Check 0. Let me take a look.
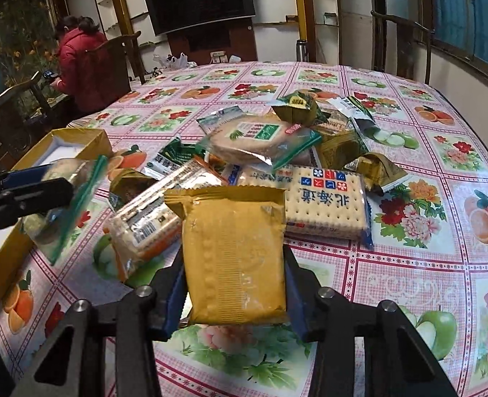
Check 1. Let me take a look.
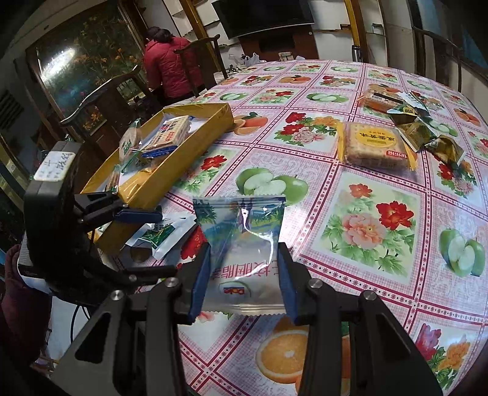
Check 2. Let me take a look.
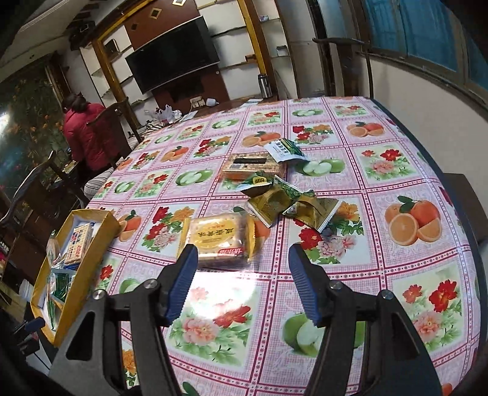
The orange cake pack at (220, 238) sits 0.219 m from the camera.
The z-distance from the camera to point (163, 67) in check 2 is 1.783 m.
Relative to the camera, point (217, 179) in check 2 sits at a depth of 0.335 m.
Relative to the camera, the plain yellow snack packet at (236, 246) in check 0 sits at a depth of 0.090 m.
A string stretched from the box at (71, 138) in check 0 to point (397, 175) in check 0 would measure 0.512 m.
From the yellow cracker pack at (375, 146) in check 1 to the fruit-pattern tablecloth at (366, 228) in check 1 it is 0.098 m.
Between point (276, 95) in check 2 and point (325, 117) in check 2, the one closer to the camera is point (325, 117) in check 2.
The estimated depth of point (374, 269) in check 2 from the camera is 0.153 m.
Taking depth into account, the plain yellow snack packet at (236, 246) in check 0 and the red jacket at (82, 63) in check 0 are 1.511 m apart.
